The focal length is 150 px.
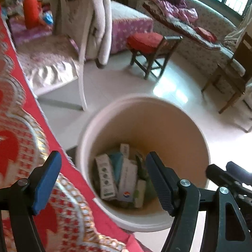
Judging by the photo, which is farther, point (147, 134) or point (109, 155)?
point (109, 155)

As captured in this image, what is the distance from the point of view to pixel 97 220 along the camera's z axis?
0.488 ft

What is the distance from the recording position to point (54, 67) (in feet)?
2.06

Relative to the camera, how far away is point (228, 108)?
157.6 cm

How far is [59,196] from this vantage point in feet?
0.47

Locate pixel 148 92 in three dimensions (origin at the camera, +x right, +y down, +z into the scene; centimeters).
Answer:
(21.4, -30.8, 132.5)

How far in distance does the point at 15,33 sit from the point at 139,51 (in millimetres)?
1128

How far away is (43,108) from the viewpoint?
98.1 centimetres

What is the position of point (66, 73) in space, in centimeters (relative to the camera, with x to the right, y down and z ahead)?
(-29.8, -27.3, 67.3)

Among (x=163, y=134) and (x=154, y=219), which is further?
(x=163, y=134)

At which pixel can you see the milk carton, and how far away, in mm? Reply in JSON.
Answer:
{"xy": [105, 180], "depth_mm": 341}

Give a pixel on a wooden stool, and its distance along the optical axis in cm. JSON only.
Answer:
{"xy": [153, 51], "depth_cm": 112.4}

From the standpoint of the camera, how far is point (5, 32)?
0.29 meters

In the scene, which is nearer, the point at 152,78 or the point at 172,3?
the point at 152,78

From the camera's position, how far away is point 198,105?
142.0 centimetres

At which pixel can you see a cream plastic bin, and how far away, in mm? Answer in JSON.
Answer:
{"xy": [196, 134], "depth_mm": 299}

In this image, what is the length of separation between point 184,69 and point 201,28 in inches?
41.80

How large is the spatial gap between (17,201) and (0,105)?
0.20m

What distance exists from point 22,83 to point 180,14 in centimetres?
244.2

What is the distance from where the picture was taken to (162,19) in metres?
1.70
